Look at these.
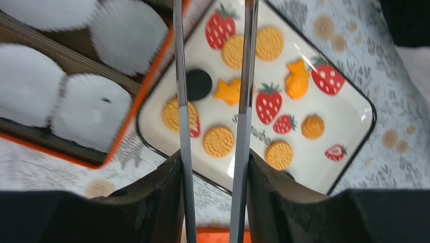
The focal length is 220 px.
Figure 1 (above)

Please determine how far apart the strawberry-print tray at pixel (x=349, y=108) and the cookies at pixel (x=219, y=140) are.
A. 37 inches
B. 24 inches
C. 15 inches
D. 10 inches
D
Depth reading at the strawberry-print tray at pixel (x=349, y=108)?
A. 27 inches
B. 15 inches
B
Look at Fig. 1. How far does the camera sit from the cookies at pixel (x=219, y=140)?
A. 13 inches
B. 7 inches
A
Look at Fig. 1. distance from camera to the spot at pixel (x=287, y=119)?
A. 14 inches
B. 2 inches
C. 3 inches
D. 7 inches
A
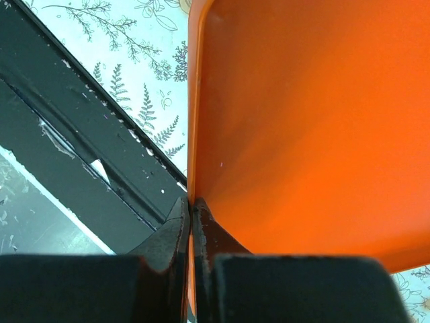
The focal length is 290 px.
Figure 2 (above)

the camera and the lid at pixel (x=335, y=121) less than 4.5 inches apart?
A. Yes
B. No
B
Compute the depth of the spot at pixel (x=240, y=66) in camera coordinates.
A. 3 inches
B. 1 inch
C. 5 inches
C
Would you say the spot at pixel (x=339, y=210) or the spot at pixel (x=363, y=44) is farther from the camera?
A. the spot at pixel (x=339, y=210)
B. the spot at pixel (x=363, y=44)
A
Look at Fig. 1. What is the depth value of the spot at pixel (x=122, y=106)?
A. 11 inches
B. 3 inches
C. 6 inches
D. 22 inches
A
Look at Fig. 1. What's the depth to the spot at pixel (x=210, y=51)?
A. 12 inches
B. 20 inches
A
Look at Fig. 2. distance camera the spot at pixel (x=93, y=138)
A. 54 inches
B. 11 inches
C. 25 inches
B
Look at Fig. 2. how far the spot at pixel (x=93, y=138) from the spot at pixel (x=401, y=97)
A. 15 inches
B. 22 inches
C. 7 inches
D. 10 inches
D
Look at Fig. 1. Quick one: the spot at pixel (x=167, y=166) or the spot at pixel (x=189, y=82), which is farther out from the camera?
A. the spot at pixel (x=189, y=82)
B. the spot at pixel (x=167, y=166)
A
